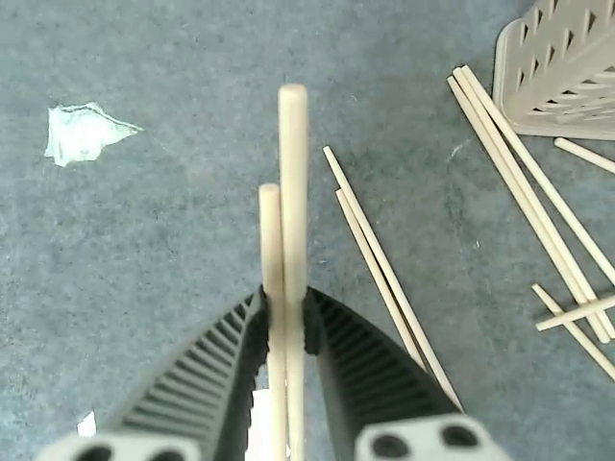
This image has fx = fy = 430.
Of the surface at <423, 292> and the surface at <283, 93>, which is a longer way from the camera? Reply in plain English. It's the surface at <423, 292>.
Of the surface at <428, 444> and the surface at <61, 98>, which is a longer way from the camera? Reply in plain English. It's the surface at <61, 98>.
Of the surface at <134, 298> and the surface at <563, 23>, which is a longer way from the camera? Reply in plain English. It's the surface at <134, 298>.
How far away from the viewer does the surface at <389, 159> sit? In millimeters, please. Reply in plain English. The surface at <389, 159> sits about 282 mm away.
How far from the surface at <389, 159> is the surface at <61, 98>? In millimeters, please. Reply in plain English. Approximately 222 mm.
